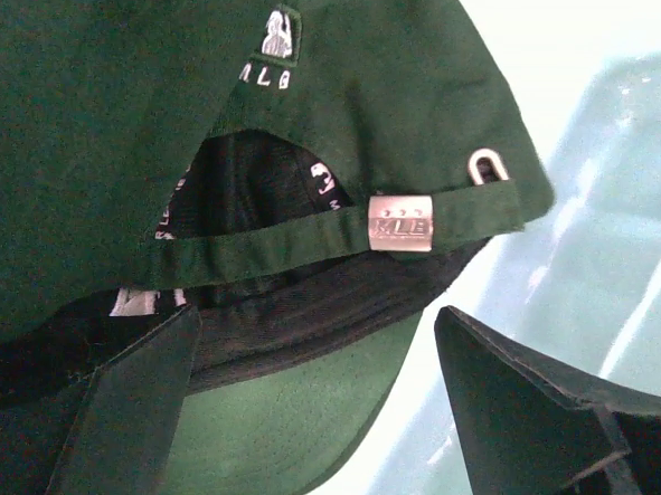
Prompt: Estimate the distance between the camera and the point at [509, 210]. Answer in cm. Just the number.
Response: 13.8

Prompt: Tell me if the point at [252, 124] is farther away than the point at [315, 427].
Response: no

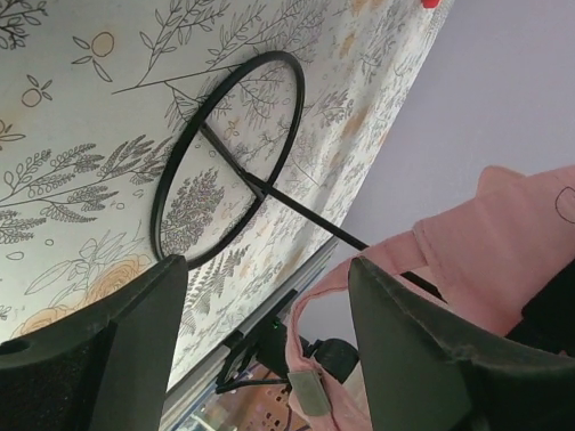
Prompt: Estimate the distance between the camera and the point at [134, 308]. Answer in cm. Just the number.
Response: 9.7

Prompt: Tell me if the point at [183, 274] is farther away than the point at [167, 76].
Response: no

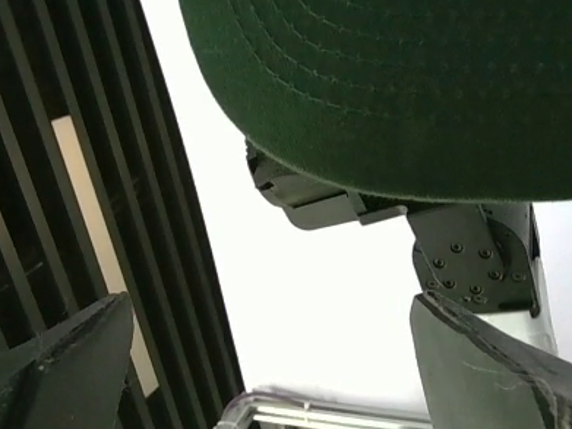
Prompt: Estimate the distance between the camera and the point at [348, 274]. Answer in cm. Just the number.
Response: 80.4

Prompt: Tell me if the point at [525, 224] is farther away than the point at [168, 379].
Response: no

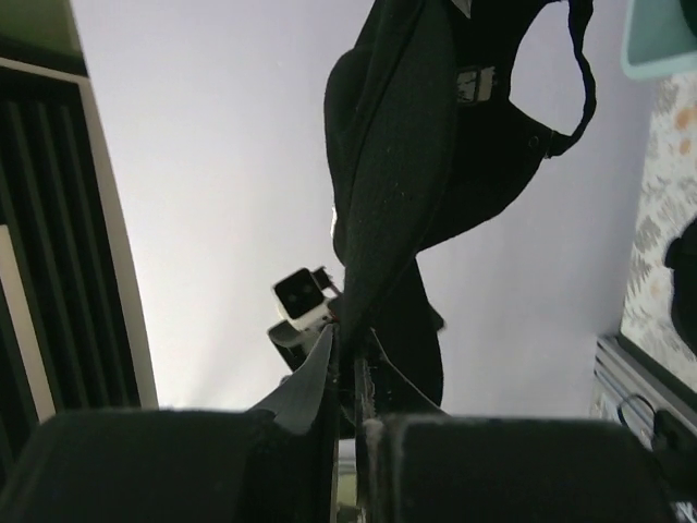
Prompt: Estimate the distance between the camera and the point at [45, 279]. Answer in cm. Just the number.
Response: 209.4

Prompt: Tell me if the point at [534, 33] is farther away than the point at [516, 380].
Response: no

